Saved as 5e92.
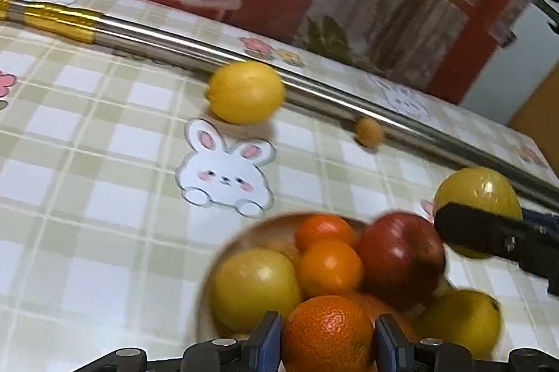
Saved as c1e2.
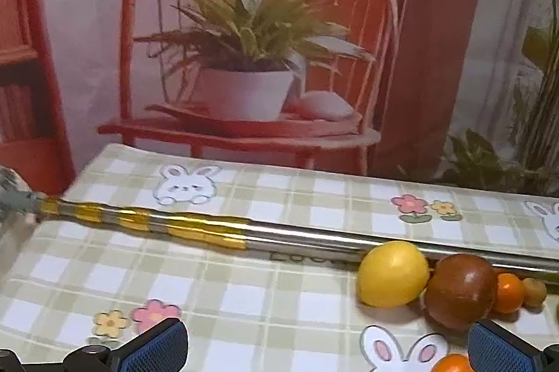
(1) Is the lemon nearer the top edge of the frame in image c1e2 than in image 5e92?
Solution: no
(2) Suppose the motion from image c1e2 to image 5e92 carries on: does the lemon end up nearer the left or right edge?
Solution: left
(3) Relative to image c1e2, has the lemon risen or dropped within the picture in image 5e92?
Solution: risen
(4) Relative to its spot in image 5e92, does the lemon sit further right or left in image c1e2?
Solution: right
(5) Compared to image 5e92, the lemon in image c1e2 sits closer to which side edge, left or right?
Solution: right
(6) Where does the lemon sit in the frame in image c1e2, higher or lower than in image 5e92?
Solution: lower
